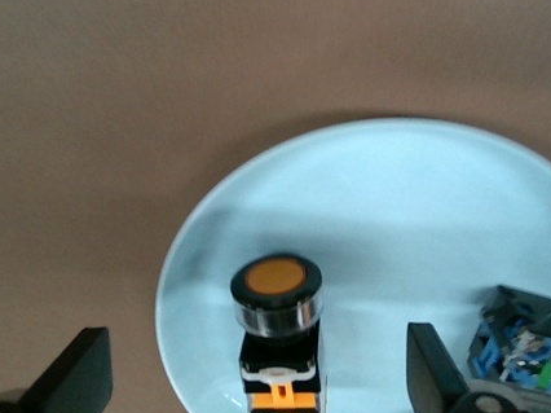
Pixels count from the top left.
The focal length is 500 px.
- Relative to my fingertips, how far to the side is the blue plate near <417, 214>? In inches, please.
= right: 2.3
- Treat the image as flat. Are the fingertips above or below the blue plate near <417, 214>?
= below
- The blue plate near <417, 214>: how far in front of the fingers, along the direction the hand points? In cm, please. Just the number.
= 3.3
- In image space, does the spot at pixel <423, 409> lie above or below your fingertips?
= below
